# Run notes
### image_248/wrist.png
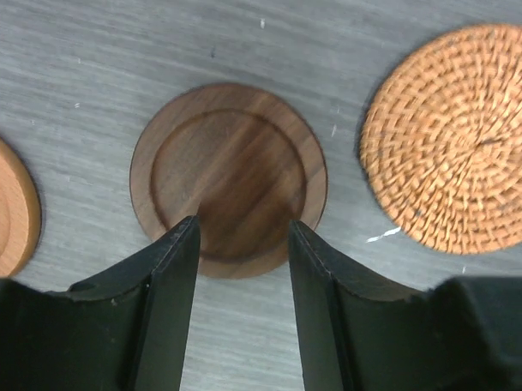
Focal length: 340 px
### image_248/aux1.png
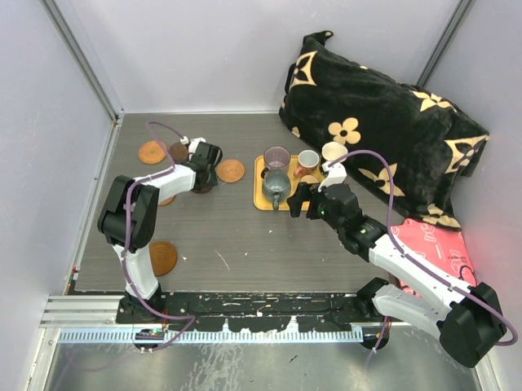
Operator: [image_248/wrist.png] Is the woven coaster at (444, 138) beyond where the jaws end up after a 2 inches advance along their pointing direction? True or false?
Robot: False.
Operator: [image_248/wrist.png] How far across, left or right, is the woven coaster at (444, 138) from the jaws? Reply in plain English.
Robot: Maybe 3.5 inches to the right.
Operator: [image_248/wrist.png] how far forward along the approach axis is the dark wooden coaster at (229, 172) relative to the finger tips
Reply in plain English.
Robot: The dark wooden coaster at (229, 172): 0.7 inches.
